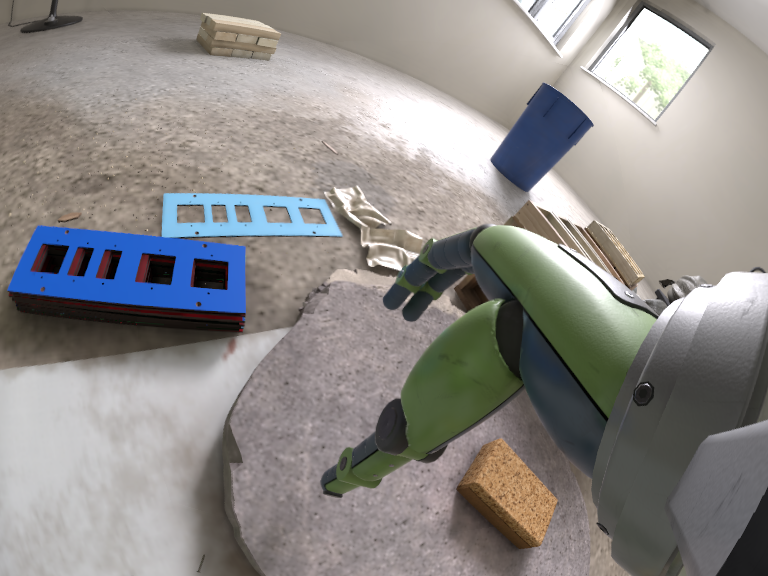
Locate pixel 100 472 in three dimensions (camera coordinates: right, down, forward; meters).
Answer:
(-0.214, 0.139, 0.139)

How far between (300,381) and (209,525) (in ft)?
0.47

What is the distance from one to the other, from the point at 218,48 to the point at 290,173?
0.71 metres

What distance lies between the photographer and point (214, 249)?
0.28 metres

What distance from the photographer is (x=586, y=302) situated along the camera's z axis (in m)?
0.06

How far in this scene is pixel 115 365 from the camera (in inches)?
7.65

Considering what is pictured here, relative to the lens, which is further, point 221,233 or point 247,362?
point 221,233

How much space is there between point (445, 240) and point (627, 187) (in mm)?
3473

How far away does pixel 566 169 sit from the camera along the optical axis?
2913 mm

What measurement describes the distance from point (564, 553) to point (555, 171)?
3.62 metres

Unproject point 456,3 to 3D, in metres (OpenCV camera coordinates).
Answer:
(0.548, -2.151, 1.652)

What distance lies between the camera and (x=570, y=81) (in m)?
2.61

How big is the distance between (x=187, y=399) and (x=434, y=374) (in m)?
0.23

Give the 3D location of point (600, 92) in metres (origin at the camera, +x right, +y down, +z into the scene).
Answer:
(2.352, -2.124, 2.388)

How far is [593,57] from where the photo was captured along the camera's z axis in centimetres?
232.5

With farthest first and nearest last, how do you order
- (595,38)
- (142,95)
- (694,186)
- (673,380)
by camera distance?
(595,38) → (694,186) → (142,95) → (673,380)

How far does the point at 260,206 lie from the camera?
0.40 metres

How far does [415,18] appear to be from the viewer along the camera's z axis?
1.69 m

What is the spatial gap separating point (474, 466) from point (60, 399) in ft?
1.22

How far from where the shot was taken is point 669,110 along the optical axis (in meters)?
1.85

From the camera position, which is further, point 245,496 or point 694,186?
point 694,186

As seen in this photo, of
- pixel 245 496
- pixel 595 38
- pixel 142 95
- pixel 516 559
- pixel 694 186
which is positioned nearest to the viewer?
pixel 245 496
